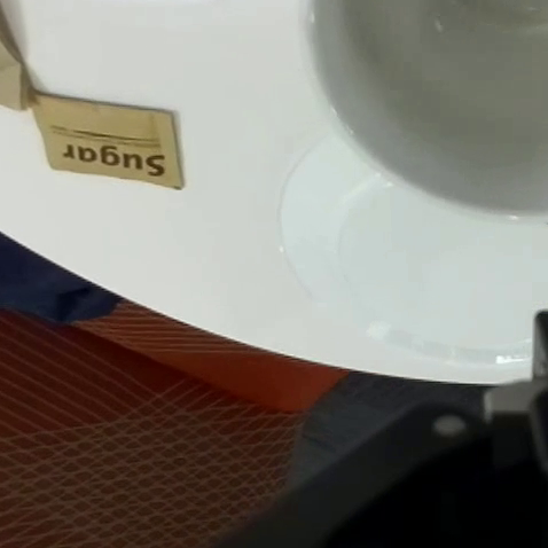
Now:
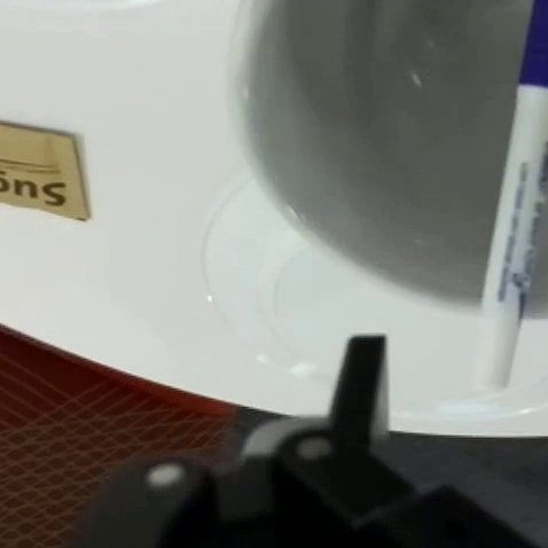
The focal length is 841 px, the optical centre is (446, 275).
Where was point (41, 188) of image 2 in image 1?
[145, 160]
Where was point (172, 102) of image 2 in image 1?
[251, 78]
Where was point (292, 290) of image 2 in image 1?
[354, 244]
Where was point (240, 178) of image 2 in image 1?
[307, 143]
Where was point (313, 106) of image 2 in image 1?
[364, 54]
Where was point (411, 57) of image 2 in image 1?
[442, 22]
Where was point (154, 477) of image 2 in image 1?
on the gripper
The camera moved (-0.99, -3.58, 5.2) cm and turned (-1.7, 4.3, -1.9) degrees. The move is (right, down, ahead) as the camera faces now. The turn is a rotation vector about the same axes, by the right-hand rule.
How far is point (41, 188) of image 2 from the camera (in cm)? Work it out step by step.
Match in image 1: (145, 160)
Lens distortion: small
With the camera's turn undone = (145, 160) rotated by (1.7, -4.3, 1.9) degrees = (75, 119)
Disparity in y = 119 - 188 = -69 px
Pixels from centre = 119 - 275 = -156 px
Depth = (focal length * move down - pixels from centre * move ahead) / disparity = (841 * (-3.58) - (-156) * 5.2) / (-69) = (-3010.78 - (-811.2)) / (-69) = -2199.58 / (-69) = 31.9 cm
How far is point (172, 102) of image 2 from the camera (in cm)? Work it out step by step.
Match in image 1: (251, 78)
Lens distortion: small
With the camera's turn undone = (251, 78) rotated by (1.7, -4.3, 1.9) degrees = (189, 40)
Disparity in y = 40 - 102 = -62 px
Pixels from centre = 40 - 275 = -235 px
Depth = (focal length * move down - pixels from centre * move ahead) / disparity = (841 * (-3.58) - (-235) * 5.2) / (-62) = (-3010.78 - (-1222)) / (-62) = -1788.78 / (-62) = 28.9 cm
